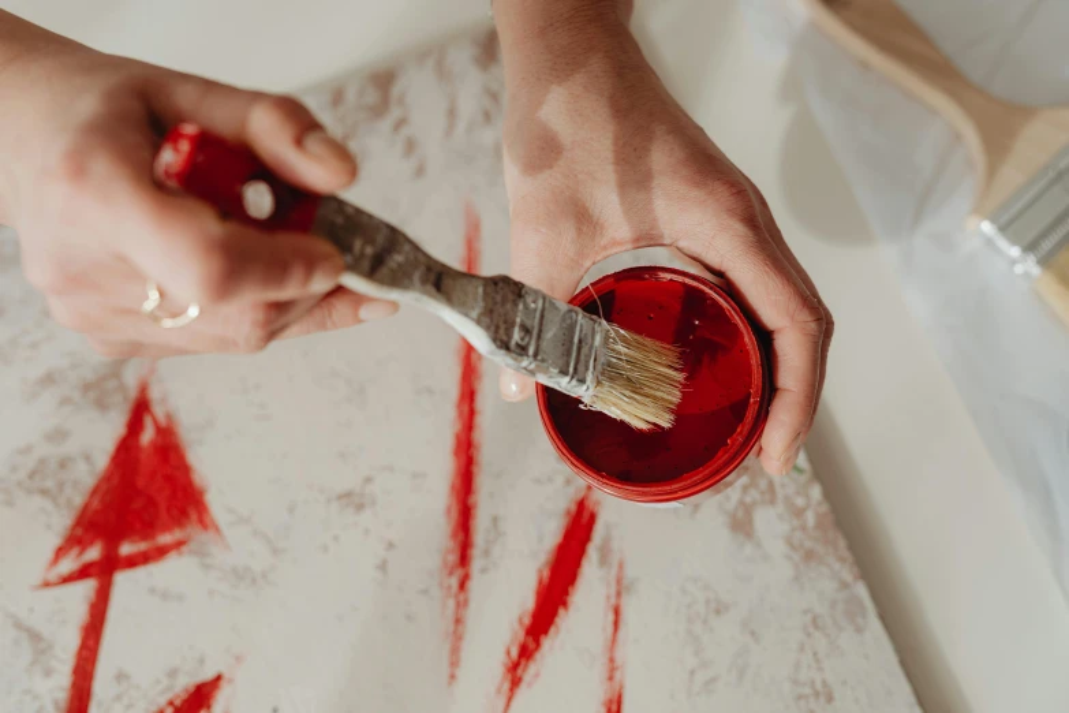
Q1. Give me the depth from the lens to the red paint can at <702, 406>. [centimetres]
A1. 31.3 cm

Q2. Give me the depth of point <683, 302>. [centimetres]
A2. 32.1 cm

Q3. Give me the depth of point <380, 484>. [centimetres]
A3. 40.6 cm

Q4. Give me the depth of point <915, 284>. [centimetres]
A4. 44.2 cm

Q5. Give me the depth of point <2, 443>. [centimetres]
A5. 41.3 cm

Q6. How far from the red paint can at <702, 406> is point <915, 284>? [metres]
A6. 0.180 m

